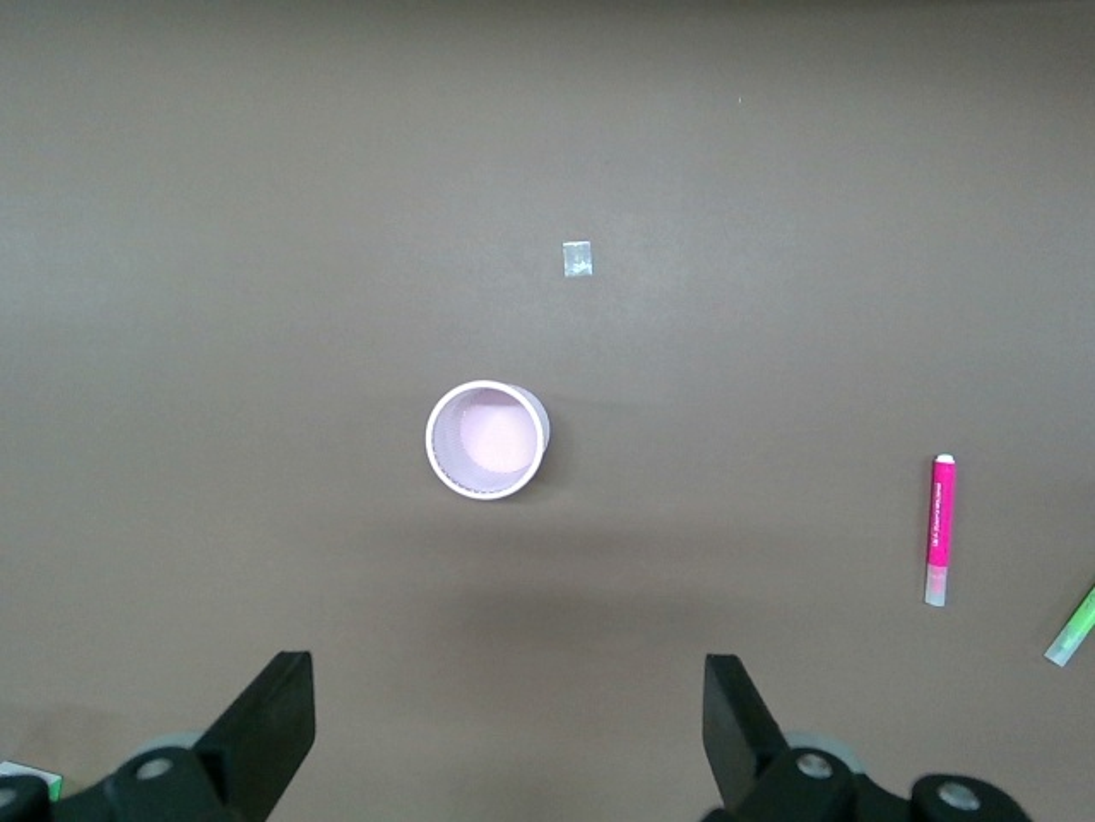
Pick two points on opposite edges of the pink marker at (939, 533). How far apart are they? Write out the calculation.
True size ≈ 13.3 cm
Edge pixels: (934, 605), (945, 455)
Size in pixels = √((945 - 934)² + (605 - 455)²) = 150 px
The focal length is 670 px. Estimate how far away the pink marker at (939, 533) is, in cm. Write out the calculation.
Distance = focal length × true size / size in pixels = 670 × 13.3 / 150 = 59.4 cm
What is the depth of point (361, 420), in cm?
59.3
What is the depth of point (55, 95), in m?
0.582
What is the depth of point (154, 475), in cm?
61.2
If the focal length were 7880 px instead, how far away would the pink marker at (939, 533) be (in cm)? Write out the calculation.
Distance = focal length × true size / size in pixels = 7880 × 13.3 / 150 = 698.7 cm
